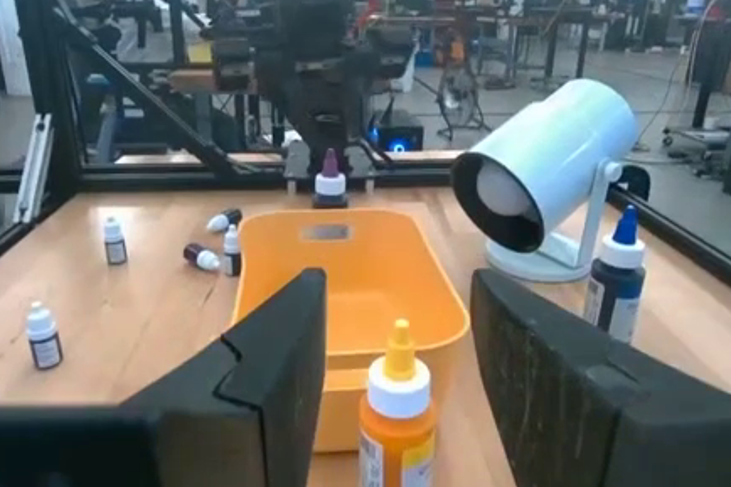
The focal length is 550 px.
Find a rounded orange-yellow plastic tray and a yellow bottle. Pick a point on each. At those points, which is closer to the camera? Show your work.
Rounded orange-yellow plastic tray: at (364, 243), depth ≈ 45.7 cm
Yellow bottle: at (398, 413), depth ≈ 22.7 cm
Compare the depths: 22.7 < 45.7
Answer: yellow bottle
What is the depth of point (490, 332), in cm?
9.8
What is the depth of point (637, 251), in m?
0.374
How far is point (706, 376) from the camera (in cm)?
38.8
